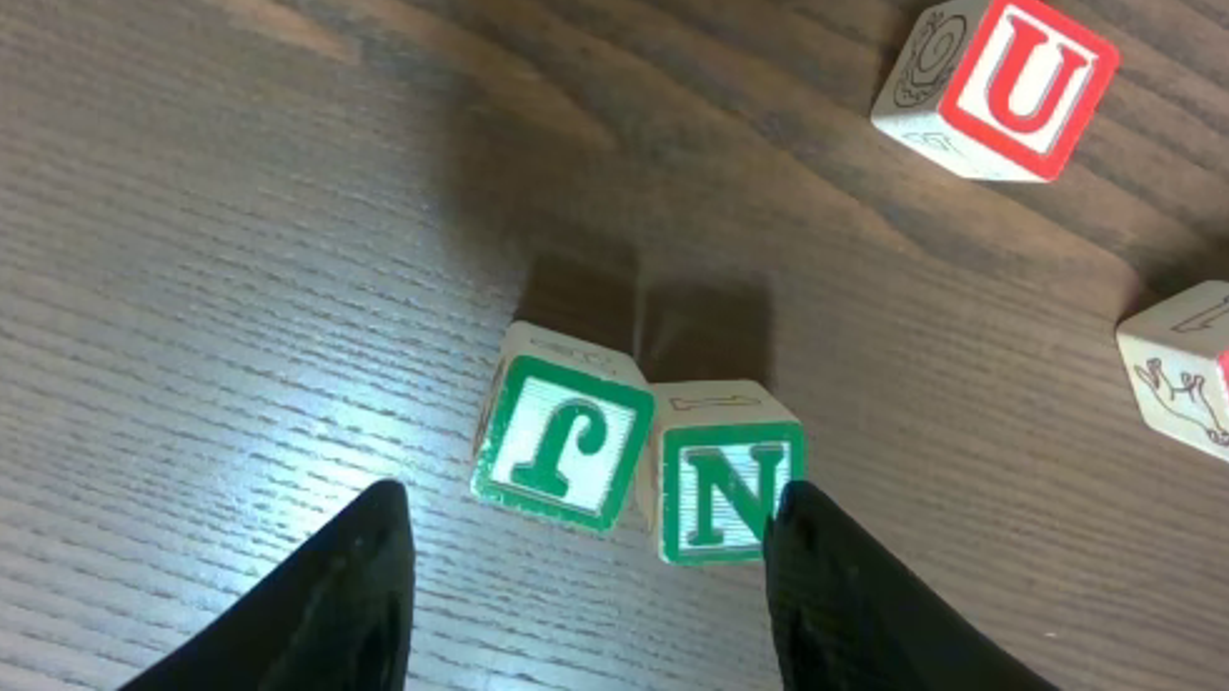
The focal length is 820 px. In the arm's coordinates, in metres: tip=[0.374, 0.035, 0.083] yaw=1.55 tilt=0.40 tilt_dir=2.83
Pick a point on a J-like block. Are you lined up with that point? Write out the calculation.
J-like block: pixel (561, 441)
Where the gripper would land: (538, 394)
Error right in the picture: about 0.005 m
Error up in the picture: about -0.010 m
Picture right, in the arm's axes = (cos(yaw), sin(yaw)) = (cos(1.55), sin(1.55)) = (0.021, 1.000)
Picture up, in the arm's axes = (-sin(yaw), cos(yaw)) = (-1.000, 0.021)
Move = error right * picture right + error up * picture up = 0.005 * (0.021, 1.000) + (-0.010) * (-1.000, 0.021) = (0.010, 0.005) m
New position = tip + move = (0.374, 0.035) + (0.010, 0.005) = (0.384, 0.040) m
Length of the move = sqrt(0.010^2 + 0.005^2) = 0.011 m
Lined up (within 0.02 m)? 0.011 < 0.02, so yes
